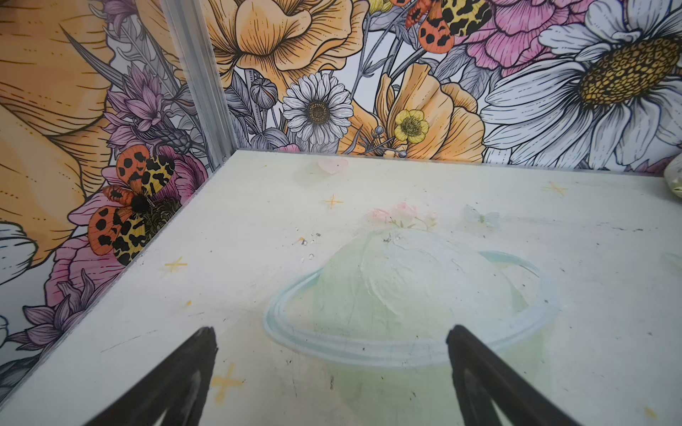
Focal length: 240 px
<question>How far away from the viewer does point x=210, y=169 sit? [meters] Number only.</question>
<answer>0.468</answer>
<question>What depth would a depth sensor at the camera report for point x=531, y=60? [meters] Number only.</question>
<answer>0.343</answer>
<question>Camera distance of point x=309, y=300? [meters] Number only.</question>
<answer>0.227</answer>
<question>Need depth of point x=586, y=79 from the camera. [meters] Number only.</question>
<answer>0.345</answer>
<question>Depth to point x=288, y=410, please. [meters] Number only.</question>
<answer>0.166</answer>
